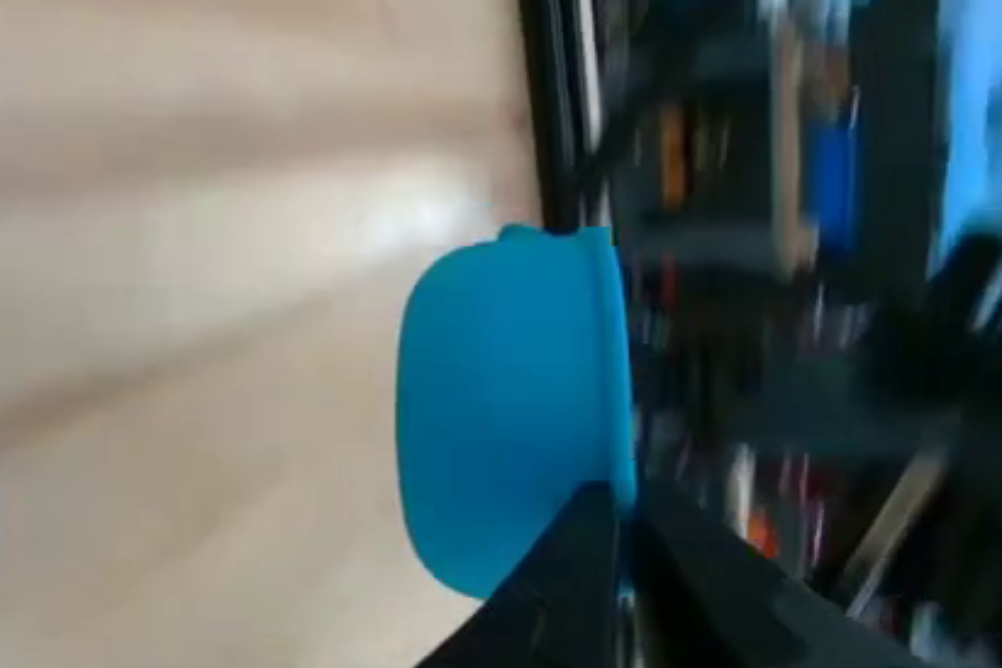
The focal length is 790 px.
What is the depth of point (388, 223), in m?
0.333
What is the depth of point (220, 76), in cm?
23.7
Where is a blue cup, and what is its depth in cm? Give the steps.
Position in the image: (513, 369)
Endpoints: (398, 417), (630, 405)
Size in pixels = √((630 − 398)² + (417 − 405)²) = 232 px
True size ≈ 3.3 cm
Depth = focal length × true size ÷ size in pixels = 790 × 3.3 ÷ 232 = 11.2 cm
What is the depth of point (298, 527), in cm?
26.6
